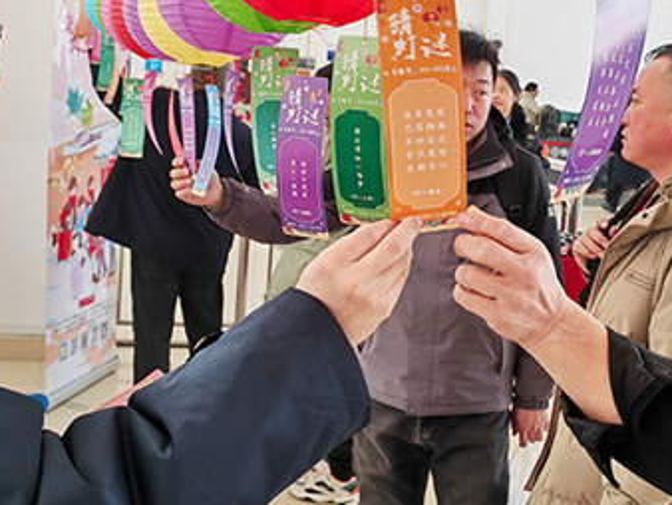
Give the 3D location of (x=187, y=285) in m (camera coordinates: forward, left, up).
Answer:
(4.06, 0.60, -0.13)

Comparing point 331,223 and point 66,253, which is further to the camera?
point 66,253

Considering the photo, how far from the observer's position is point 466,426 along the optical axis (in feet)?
8.05

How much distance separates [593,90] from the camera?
1354 millimetres

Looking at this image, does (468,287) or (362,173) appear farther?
(362,173)

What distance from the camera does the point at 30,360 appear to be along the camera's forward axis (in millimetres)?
5464

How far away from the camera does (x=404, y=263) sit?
1.09m

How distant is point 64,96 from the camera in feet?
15.2

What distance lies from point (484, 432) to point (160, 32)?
4.20 ft

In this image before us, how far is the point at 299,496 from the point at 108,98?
2.03m

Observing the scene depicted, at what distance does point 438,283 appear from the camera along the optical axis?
244cm

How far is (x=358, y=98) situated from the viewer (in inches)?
71.1

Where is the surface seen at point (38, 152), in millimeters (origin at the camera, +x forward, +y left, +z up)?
(5321, 1576, 535)

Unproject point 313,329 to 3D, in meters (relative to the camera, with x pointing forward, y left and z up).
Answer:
(0.98, 0.02, -0.07)

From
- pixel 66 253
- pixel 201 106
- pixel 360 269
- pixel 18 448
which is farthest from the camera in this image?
pixel 66 253

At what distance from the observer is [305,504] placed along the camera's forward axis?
13.0 feet

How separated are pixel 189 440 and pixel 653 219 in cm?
133

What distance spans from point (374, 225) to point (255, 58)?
1.37 m

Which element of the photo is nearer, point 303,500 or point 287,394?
point 287,394

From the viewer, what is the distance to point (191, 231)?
3.93 meters

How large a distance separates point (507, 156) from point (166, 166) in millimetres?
1869

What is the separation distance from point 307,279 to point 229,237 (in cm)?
291

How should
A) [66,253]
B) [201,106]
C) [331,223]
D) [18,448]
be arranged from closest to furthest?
1. [18,448]
2. [331,223]
3. [201,106]
4. [66,253]
